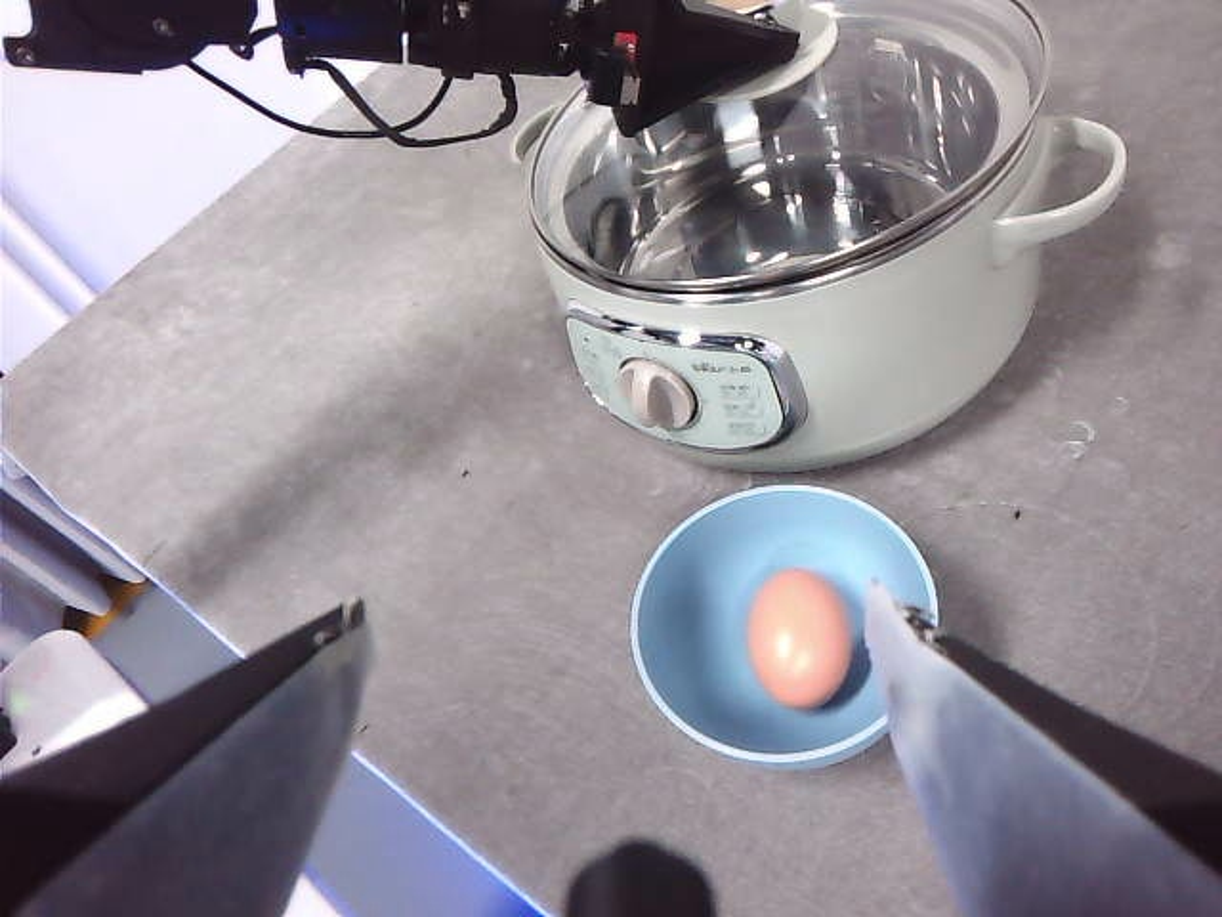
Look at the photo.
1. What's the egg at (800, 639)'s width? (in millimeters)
43 millimeters wide.
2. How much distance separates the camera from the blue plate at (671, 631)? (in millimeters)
Roughly 371 millimeters from the viewpoint.
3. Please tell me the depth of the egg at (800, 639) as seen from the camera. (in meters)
Around 0.351 meters.
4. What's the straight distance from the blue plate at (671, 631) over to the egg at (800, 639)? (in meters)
I get 0.056 meters.
